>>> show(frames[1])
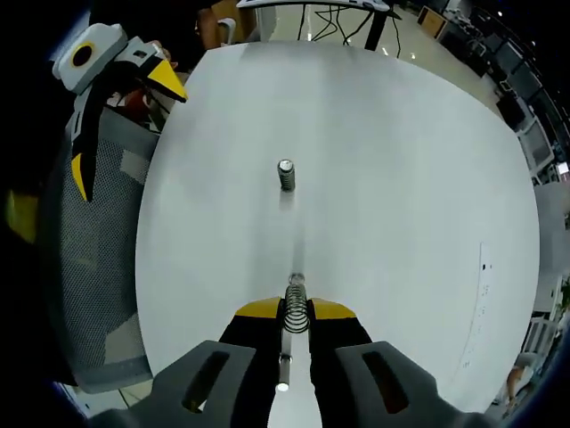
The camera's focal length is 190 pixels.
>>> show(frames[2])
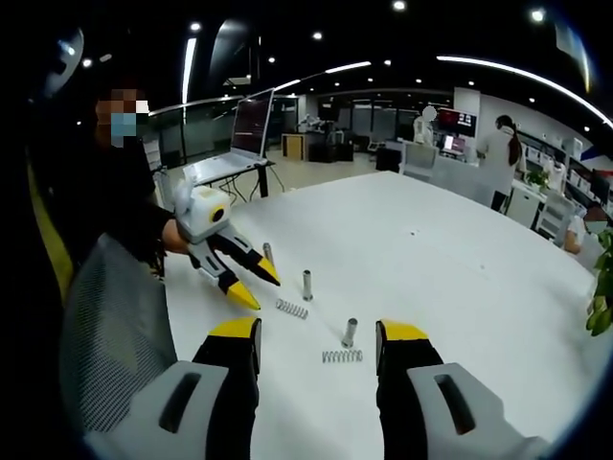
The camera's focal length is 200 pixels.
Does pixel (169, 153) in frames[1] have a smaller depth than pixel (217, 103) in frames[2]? yes
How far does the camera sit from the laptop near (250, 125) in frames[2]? approx. 0.63 m
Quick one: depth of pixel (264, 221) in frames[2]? approx. 0.57 m
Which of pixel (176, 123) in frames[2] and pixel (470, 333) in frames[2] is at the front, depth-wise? pixel (470, 333) in frames[2]
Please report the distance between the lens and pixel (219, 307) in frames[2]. approx. 0.30 m
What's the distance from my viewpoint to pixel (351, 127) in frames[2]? approx. 5.42 m
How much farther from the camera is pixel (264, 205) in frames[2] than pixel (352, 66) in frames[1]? 0.40 m
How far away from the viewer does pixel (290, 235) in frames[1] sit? approx. 0.21 m
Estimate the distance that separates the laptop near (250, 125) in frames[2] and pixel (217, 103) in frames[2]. approx. 5.79 m
